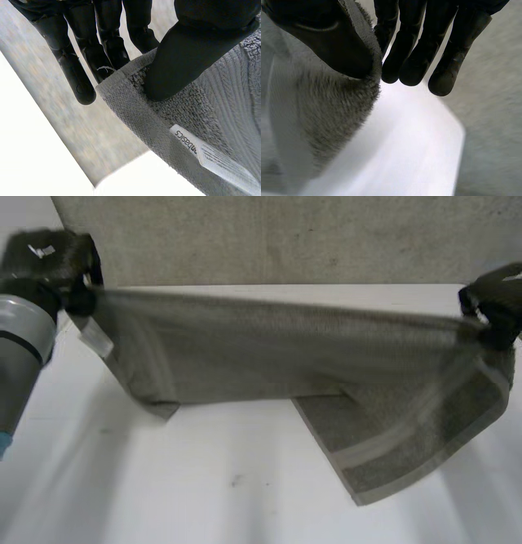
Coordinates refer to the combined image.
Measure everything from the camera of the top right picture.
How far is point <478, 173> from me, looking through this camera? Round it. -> 78 cm, roughly.
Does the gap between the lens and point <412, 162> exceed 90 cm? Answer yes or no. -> no
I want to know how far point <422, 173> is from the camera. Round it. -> 44 cm or so.
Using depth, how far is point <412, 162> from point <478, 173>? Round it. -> I'd say 55 cm.
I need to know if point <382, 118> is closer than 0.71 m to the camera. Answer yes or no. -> yes
